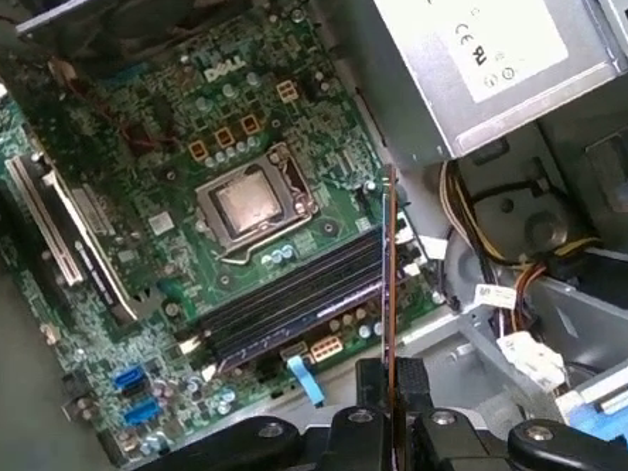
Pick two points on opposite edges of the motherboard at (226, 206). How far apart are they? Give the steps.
Physical span ≈ 24.6 cm
Edge pixels: (14, 276), (377, 157)
Span in pixels = √((377 − 14)² + (276 − 157)²) = 382 px
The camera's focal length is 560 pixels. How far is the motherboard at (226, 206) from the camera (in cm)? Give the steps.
Depth = focal length × physical span ÷ span in pixels = 560 × 24.6 ÷ 382 = 36.1 cm
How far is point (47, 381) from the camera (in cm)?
34.3
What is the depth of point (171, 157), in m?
0.359
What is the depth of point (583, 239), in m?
0.350
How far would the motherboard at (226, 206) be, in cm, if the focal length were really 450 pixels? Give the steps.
Depth = focal length × physical span ÷ span in pixels = 450 × 24.6 ÷ 382 = 29.0 cm
